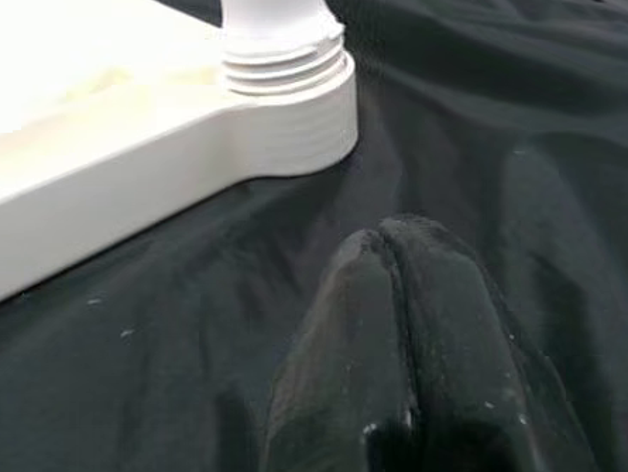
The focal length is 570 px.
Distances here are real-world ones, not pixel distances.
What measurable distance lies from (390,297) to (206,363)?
0.370ft

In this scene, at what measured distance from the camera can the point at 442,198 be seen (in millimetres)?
207

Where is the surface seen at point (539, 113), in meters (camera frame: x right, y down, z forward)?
(0.100, -0.054, 0.245)

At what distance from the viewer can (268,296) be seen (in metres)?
0.185

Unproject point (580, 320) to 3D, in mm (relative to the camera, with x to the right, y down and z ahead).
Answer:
(74, 23, 157)

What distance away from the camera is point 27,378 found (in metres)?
0.176

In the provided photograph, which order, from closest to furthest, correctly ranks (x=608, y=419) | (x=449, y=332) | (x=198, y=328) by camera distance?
(x=449, y=332) < (x=608, y=419) < (x=198, y=328)

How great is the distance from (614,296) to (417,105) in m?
0.137

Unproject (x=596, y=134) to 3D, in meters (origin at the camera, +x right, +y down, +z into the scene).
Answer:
(0.116, -0.041, 0.227)

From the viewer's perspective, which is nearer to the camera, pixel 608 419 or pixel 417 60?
pixel 608 419

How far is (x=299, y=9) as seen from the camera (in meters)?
0.208

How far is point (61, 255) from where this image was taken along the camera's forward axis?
20.9cm

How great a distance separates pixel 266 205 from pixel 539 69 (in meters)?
0.163

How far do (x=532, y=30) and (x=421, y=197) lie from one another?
0.591ft

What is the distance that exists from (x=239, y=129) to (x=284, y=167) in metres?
0.024

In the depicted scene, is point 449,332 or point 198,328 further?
point 198,328

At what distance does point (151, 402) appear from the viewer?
163 mm

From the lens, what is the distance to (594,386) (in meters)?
0.141

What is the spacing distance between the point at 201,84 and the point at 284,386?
0.186 metres

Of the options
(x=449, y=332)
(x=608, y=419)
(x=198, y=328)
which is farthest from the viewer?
(x=198, y=328)

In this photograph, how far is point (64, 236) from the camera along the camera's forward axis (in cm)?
20.7

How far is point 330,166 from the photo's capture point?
0.768 ft

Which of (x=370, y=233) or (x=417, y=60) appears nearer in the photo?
(x=370, y=233)
